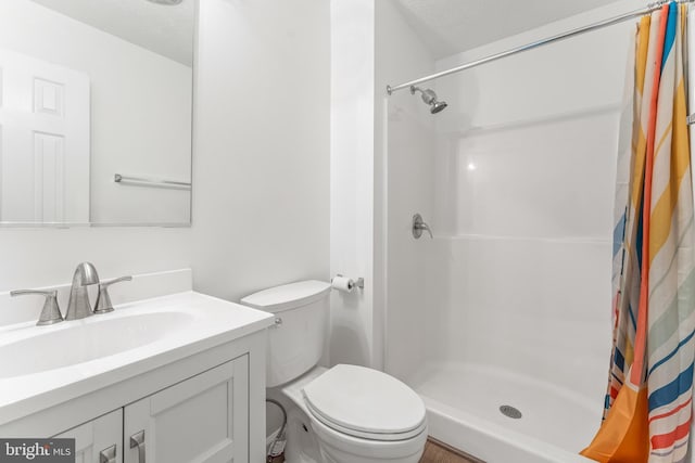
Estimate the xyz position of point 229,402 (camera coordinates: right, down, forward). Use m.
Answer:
(-0.30, 0.44, 0.77)

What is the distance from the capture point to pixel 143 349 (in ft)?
2.12

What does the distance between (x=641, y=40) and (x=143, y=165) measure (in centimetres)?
181

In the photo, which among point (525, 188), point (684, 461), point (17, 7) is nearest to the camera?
point (17, 7)

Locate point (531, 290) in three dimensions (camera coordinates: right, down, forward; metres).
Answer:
(1.15, 0.36, 1.87)

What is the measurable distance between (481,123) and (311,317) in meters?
1.73

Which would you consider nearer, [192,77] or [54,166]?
[54,166]

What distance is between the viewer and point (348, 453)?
955 mm

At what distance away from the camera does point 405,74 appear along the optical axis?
1.79 meters

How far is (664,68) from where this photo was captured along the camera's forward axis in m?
1.01

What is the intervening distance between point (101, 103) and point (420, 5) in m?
1.61

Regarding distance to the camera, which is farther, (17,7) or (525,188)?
(525,188)

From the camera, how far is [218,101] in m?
1.20

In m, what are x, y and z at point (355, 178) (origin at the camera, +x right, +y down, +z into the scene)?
(0.04, -0.28, 1.60)

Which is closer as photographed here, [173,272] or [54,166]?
[54,166]

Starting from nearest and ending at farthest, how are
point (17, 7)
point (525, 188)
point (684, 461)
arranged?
point (17, 7) < point (684, 461) < point (525, 188)

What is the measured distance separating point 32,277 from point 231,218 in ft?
1.96

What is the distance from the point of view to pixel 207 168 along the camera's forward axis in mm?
1165

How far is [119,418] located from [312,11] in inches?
72.6

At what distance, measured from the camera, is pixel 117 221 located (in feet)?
3.14

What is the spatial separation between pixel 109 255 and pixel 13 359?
13.3 inches

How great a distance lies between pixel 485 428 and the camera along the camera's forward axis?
1.28m

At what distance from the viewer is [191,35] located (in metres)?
1.11
